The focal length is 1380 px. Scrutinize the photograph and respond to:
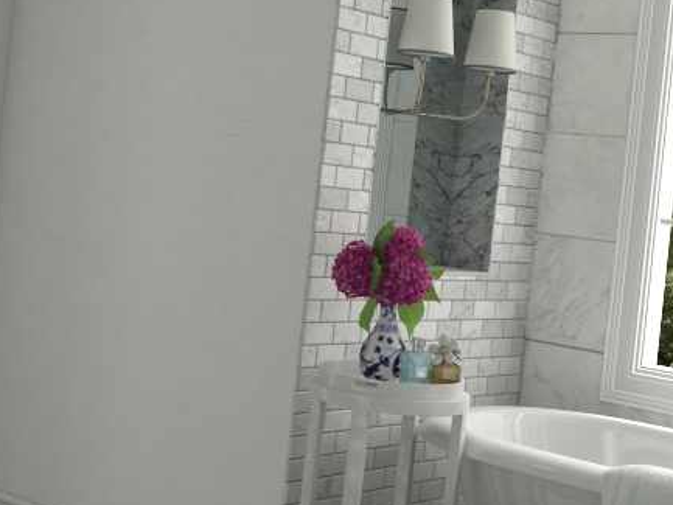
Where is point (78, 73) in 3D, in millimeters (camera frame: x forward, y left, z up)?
(4765, 893, 620)

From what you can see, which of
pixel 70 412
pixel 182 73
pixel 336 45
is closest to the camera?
pixel 336 45

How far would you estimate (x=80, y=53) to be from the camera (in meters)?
4.76

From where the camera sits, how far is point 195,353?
14.3 ft

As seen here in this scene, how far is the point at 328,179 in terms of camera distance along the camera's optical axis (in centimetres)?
406

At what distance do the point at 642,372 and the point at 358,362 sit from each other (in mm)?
1163

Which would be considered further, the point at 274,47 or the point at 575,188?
the point at 575,188

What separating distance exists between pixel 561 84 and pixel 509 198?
473 mm

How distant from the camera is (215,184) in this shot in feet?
14.2

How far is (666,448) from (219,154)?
1664mm

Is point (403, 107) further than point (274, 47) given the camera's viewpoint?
Yes

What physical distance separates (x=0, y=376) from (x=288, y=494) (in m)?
1.40

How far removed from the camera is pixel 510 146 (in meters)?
4.79

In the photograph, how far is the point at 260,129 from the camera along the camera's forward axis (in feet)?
13.8

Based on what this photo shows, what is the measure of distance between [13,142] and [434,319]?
65.7 inches

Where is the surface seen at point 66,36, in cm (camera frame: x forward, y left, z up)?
(482, 95, 76)

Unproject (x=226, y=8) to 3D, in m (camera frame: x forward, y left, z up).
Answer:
(4.31, 0.35, 0.77)

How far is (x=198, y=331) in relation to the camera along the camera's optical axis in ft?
14.3

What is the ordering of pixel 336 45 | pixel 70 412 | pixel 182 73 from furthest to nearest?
pixel 70 412 → pixel 182 73 → pixel 336 45

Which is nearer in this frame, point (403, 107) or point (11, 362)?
point (403, 107)

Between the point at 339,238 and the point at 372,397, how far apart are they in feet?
2.09

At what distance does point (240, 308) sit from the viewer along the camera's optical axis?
4.23m

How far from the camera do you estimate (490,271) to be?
477cm
